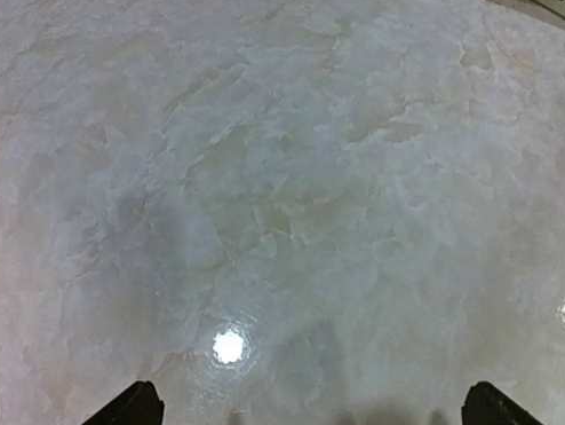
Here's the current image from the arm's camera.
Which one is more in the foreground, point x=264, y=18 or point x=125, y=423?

point x=125, y=423

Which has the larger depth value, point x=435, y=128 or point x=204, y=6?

point x=204, y=6

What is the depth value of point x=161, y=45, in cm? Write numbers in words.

twenty-seven centimetres

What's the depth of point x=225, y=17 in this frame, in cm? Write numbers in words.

twenty-eight centimetres

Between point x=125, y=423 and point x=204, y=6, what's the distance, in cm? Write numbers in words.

thirty-one centimetres

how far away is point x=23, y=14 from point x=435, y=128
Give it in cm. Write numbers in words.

forty-one centimetres

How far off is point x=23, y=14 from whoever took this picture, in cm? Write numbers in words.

thirty-one centimetres

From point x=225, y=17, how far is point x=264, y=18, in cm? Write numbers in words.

three centimetres

